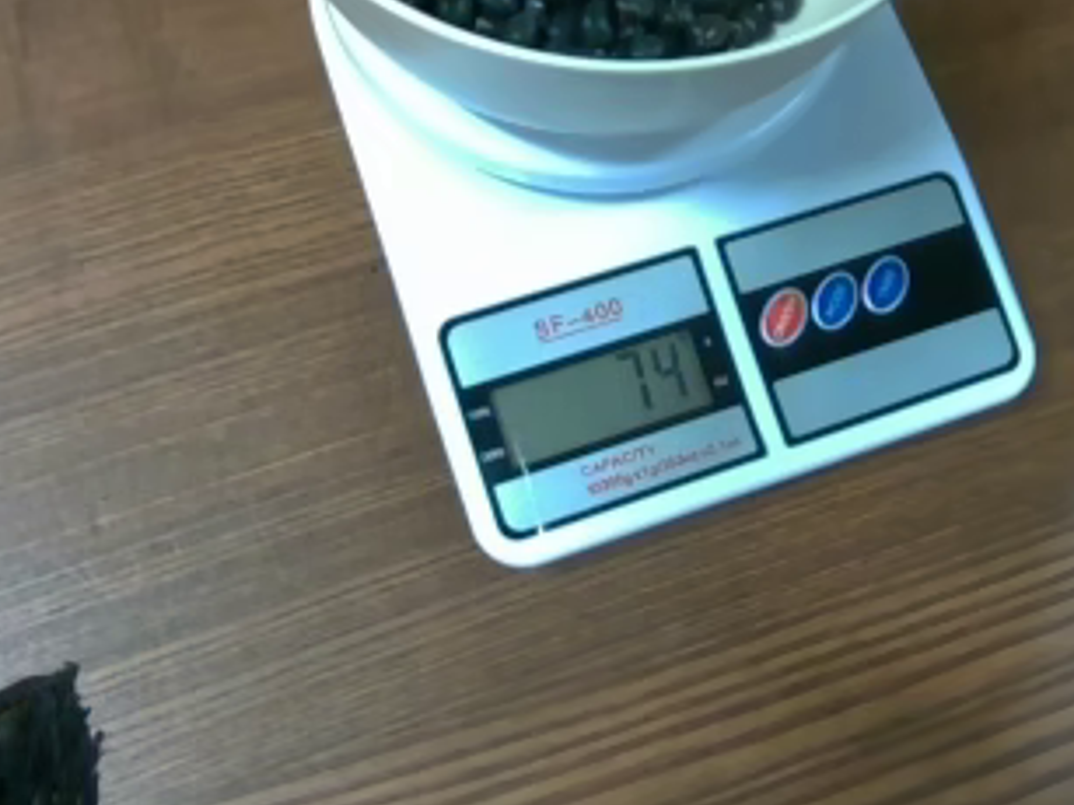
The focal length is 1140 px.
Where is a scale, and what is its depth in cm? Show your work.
Position in the image: (708, 306)
Edge pixels: (396, 286), (939, 111)
Apparent size = √((939 − 396)² + (286 − 111)²) = 571 px
Actual size ≈ 15.0 cm
Distance = focal length × actual size ÷ apparent size = 1140 × 15.0 ÷ 571 = 29.9 cm
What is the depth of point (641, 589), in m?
0.284
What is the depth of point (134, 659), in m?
0.268
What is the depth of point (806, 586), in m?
0.289
